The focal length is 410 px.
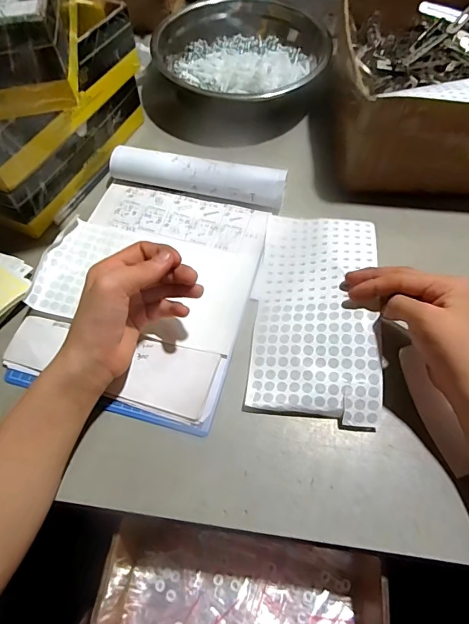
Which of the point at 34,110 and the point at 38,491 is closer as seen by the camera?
the point at 38,491

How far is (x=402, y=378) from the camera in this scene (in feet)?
1.303

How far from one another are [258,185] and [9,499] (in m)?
0.391

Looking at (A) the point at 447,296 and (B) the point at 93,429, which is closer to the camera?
(A) the point at 447,296

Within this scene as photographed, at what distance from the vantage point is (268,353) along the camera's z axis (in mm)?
407

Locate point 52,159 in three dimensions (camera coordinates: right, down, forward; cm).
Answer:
(-20.2, -17.0, 45.7)

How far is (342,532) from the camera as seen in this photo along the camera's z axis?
13.39 inches

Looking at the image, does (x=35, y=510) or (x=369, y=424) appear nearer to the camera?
(x=35, y=510)

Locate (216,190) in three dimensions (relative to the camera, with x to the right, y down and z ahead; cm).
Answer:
(-2.2, -14.5, 49.1)

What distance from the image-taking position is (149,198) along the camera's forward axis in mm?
507

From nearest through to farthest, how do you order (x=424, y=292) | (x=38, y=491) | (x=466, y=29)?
(x=38, y=491)
(x=424, y=292)
(x=466, y=29)

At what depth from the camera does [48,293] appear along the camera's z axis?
0.433 meters

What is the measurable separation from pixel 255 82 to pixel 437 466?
0.506 m

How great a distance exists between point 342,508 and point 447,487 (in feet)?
0.308

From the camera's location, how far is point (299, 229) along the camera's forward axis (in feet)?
1.582

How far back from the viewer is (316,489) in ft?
1.168

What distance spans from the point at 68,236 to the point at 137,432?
0.771 feet

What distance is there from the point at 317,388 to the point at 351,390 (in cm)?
3.1

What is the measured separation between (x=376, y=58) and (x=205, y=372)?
1.712ft

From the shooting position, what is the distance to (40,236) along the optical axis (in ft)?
1.603

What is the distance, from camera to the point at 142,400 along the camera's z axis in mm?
390

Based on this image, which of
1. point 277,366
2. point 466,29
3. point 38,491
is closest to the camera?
point 38,491

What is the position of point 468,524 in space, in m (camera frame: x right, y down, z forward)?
(0.194, 0.177, 0.343)
